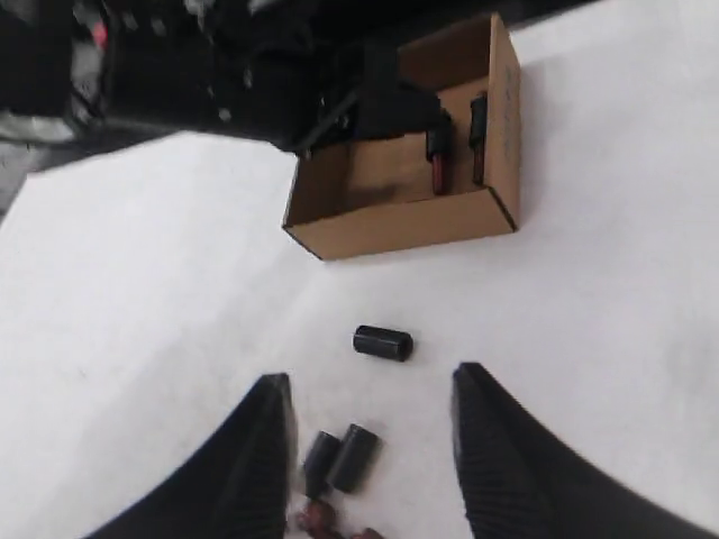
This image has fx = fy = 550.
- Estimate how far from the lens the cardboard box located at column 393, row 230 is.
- roughly 35.3 centimetres
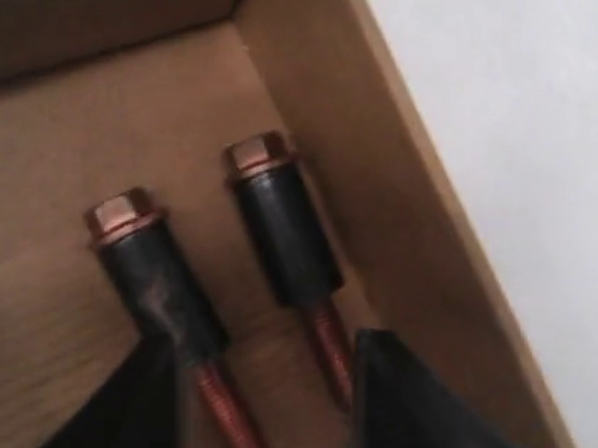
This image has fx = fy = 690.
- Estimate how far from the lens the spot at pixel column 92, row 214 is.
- roughly 17.4 centimetres
